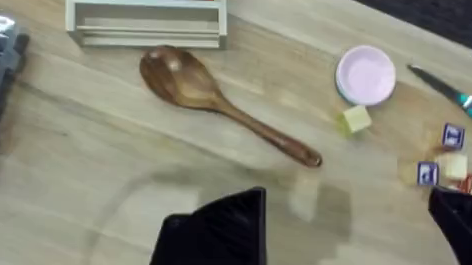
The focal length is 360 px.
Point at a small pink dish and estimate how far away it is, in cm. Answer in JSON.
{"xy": [365, 72], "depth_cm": 50.0}
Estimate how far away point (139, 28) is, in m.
0.461
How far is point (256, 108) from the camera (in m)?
0.482
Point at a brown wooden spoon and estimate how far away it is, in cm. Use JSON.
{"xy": [176, 76], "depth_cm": 45.3}
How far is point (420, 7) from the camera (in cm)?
153.9
